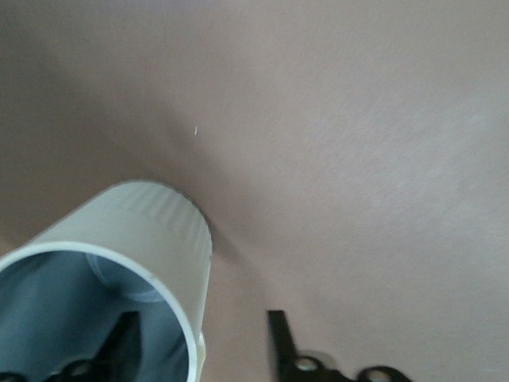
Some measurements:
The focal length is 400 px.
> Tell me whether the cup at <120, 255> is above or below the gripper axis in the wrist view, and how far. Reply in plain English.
According to the wrist camera, the cup at <120, 255> sits relative to the claw's center line at 39 millimetres up.
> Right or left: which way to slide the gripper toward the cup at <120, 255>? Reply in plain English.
The lateral correction needed for the cup at <120, 255> is to the left.
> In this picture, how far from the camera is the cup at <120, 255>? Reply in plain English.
From where the picture was taken, the cup at <120, 255> is about 134 millimetres away.
